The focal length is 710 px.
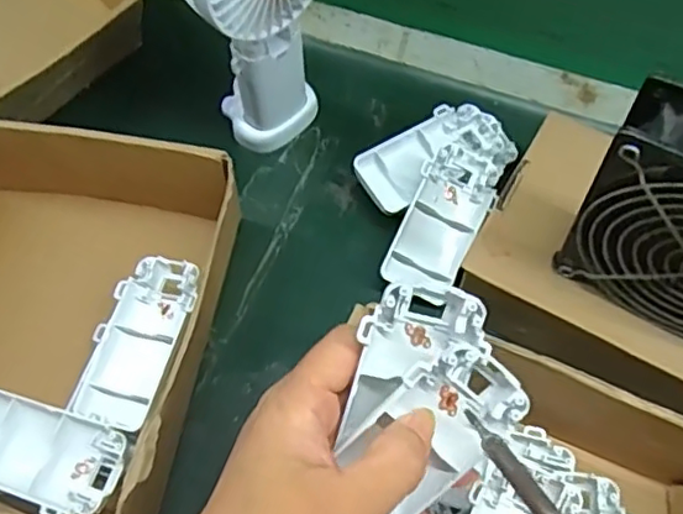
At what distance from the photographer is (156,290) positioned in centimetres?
40.3

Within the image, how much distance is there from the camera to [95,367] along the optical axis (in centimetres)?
38.5

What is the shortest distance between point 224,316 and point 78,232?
5.81 inches

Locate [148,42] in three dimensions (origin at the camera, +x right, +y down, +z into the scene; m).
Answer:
(-0.145, -0.161, 0.534)

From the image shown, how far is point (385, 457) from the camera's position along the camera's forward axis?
0.255 metres

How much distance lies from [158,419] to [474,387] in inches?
5.84

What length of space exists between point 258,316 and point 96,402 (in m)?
0.105

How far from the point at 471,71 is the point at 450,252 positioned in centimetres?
16.3

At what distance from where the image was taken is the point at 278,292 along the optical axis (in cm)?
44.0

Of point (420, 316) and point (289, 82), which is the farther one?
point (289, 82)

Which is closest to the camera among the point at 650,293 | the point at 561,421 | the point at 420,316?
the point at 420,316

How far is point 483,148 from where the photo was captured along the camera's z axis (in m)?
0.466

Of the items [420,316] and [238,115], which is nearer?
[420,316]

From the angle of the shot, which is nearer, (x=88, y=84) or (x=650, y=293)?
(x=650, y=293)

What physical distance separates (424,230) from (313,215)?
0.256ft

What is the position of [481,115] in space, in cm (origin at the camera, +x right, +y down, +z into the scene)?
(9.3, -9.4, 47.3)

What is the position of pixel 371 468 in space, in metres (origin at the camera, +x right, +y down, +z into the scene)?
(0.011, 0.076, 0.254)

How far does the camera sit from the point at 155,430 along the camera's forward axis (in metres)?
0.331

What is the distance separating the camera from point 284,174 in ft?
1.575

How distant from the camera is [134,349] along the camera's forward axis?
397 millimetres

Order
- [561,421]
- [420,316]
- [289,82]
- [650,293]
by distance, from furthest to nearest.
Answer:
[289,82], [561,421], [650,293], [420,316]

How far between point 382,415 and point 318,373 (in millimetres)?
30

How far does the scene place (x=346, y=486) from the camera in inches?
9.95
